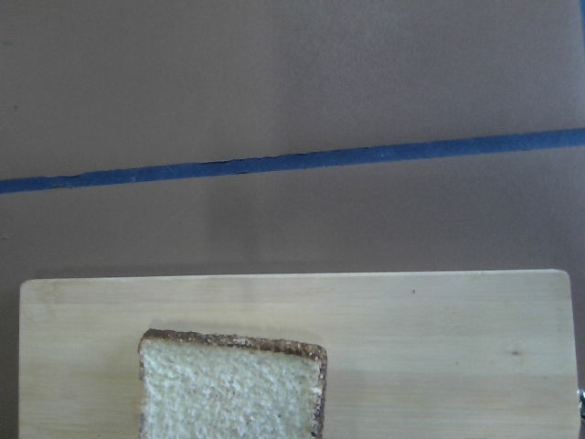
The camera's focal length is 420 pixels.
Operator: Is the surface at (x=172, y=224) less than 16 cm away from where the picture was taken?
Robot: No
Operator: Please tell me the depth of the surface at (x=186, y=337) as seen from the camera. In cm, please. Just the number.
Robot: 25.2
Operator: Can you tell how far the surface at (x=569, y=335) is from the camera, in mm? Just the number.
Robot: 226
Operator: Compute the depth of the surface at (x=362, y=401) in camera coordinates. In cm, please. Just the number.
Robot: 24.0
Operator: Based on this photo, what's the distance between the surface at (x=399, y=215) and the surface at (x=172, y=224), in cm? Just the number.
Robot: 14.8
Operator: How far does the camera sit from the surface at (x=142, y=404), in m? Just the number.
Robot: 0.250
